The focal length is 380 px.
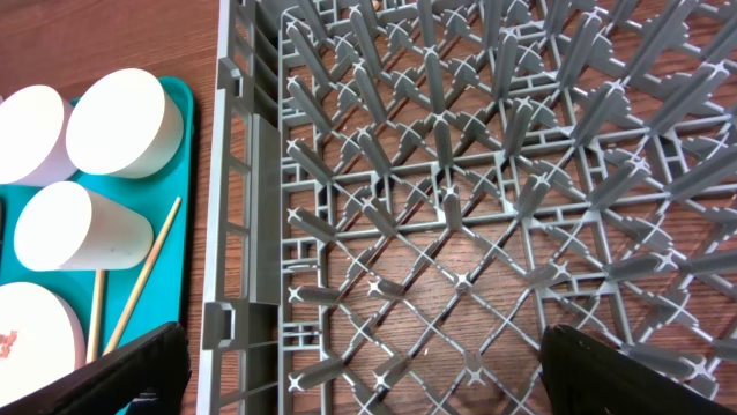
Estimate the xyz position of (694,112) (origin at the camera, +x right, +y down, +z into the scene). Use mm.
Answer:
(250, -73, 286)

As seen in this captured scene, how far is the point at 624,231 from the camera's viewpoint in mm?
280

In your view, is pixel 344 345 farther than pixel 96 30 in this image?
No

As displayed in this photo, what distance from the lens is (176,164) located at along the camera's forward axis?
402mm

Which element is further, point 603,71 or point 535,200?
point 603,71

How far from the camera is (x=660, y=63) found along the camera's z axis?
0.31 meters

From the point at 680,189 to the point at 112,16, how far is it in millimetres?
663

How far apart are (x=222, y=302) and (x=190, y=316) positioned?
0.441 ft

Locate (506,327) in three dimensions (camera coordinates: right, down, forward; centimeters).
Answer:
(10.4, 9.1, 28.3)

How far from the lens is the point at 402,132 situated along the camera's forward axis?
0.33m

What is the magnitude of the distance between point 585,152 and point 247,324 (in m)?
0.29

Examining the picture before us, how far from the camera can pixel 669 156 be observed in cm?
28.3

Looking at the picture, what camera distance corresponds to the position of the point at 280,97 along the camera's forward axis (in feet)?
1.22

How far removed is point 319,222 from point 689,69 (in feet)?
1.04

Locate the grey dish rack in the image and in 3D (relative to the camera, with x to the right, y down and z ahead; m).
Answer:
(462, 173), at (0.078, -0.028, 0.313)

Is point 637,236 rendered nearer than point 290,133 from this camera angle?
Yes

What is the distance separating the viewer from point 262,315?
296 mm

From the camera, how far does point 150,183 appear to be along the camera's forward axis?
1.329 feet
